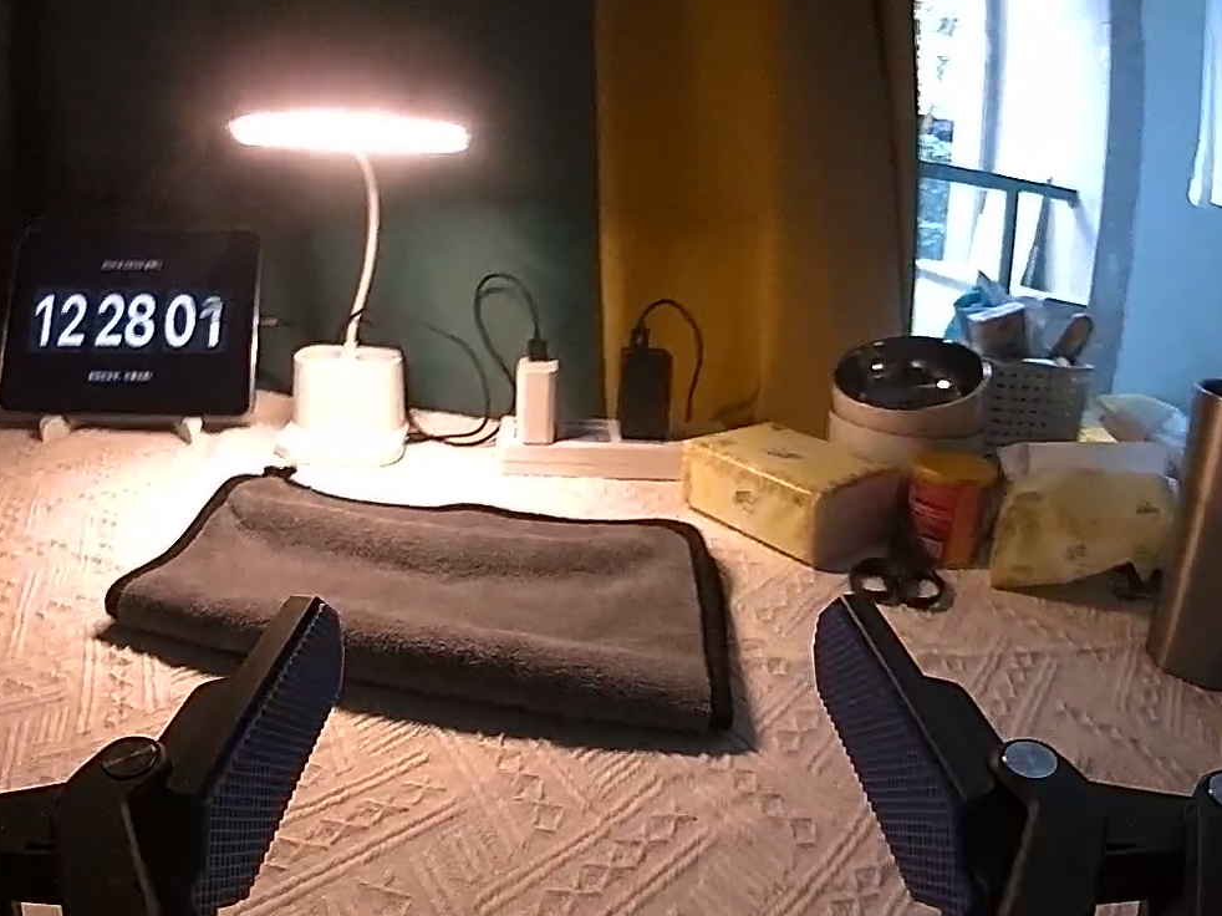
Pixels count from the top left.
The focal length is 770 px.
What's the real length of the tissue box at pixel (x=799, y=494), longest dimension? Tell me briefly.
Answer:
Roughly 5.9 in at its longest.
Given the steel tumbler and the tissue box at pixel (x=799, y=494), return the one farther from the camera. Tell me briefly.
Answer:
Probably the tissue box.
